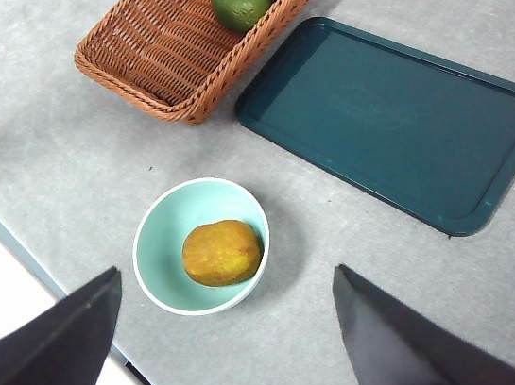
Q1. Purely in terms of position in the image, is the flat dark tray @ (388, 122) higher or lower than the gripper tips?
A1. higher

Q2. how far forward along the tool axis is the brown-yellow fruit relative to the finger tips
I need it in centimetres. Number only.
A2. 21.0

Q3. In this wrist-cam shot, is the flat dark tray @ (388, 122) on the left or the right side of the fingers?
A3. right

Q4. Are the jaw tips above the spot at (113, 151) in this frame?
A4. no

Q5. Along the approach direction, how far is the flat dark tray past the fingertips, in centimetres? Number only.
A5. 30.5

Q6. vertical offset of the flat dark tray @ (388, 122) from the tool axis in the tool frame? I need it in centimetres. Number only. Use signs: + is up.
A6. -2.8

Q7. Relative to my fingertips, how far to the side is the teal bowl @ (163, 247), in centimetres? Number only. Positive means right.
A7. -5.8

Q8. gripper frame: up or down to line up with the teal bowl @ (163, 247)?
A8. down

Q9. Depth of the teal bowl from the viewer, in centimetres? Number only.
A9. 39.3

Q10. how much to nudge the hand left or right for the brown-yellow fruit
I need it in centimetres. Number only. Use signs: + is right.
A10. -0.3

